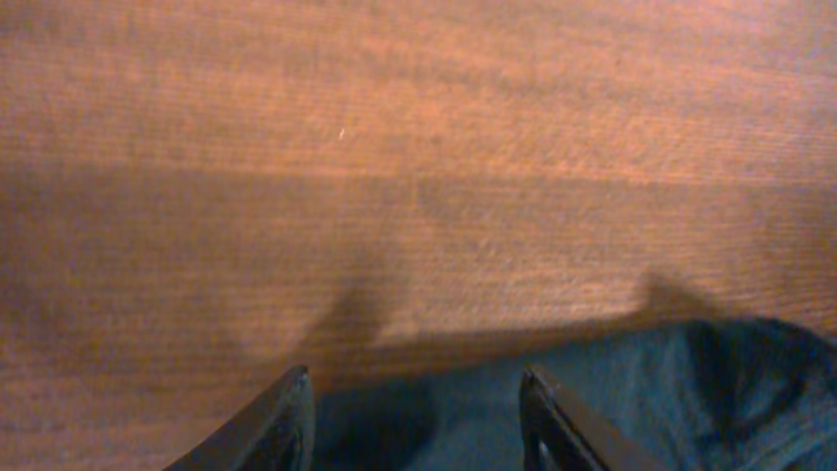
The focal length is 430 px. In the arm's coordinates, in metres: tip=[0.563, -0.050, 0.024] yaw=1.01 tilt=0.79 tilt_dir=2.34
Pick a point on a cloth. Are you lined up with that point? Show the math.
Cloth: pixel (713, 390)
Spot straight below the gripper: (391, 382)
Error right in the image: about 0.105 m
Error up in the image: about -0.002 m
Image right, in the arm's axes = (cos(yaw), sin(yaw)) = (cos(1.01), sin(1.01)) = (0.532, 0.847)
Image up, in the arm's axes = (-sin(yaw), cos(yaw)) = (-0.847, 0.532)
Move = error right * image right + error up * image up = 0.105 * (0.532, 0.847) + (-0.002) * (-0.847, 0.532) = (0.058, 0.088) m
Goal = tip + move = (0.563, -0.050) + (0.058, 0.088) = (0.621, 0.038) m
Length of the move = sqrt(0.058^2 + 0.088^2) = 0.105 m
Lined up (within 0.02 m)? 0.105 >= 0.02, so no
